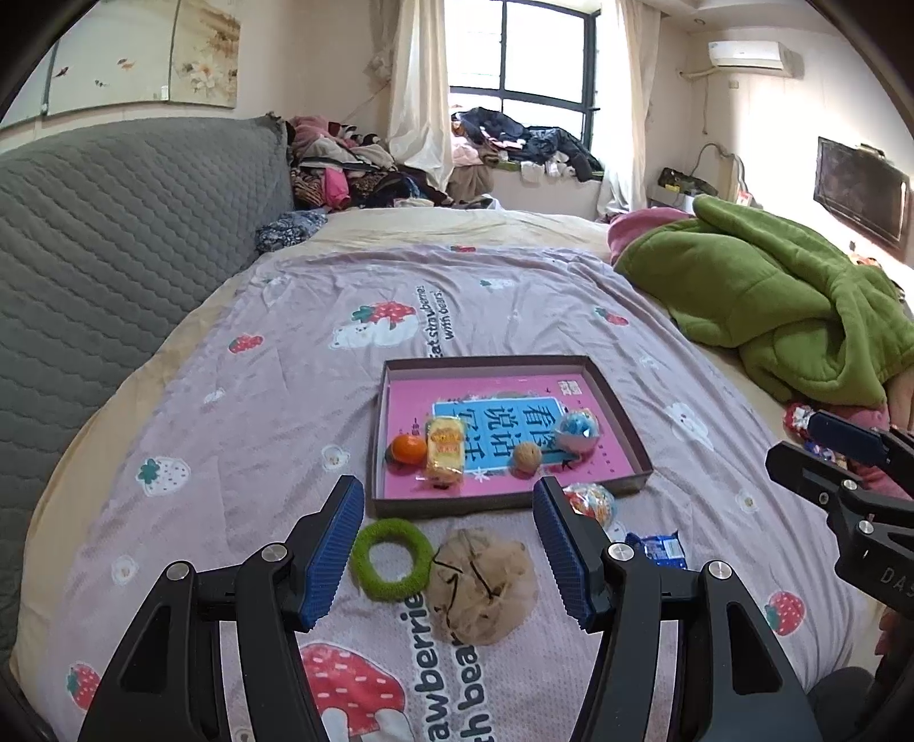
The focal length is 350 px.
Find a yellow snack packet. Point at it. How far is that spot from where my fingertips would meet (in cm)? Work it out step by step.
Where the fingertips would meet: at (451, 483), depth ≈ 13.1 cm
Yellow snack packet: at (445, 431), depth ≈ 38.7 cm
Forward = object depth − fingertip depth = 38.7 − 13.1 = 25.6 cm
Right of the fingertips ≈ -0.6 cm
Down from the fingertips ≈ 0.9 cm
Total distance = √(forward² + right² + down²) = √(25.6² + (-0.6)² + 0.9²) = 25.6 cm
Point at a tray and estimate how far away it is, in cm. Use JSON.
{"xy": [525, 382], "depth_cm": 49.5}
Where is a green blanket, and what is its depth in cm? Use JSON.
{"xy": [725, 251], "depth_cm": 54.9}
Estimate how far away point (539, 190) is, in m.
2.48
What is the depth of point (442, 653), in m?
0.22
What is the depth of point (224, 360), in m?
0.51
